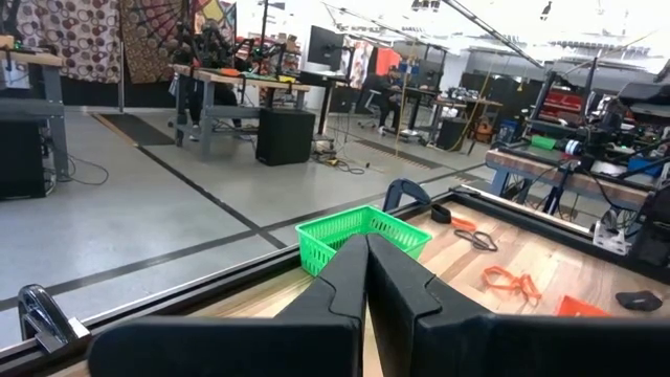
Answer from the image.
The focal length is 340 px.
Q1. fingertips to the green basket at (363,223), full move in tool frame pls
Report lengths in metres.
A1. 0.028m to the right, 0.161m down, 0.360m forward

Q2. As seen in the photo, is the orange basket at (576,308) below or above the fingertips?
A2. below

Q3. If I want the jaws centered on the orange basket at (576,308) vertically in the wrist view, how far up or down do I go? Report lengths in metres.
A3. 0.182m down

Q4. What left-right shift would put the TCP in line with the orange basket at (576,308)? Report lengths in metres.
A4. 0.242m to the right

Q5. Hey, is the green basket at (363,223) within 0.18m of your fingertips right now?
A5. no

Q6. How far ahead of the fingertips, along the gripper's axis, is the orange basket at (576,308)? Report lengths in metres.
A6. 0.196m

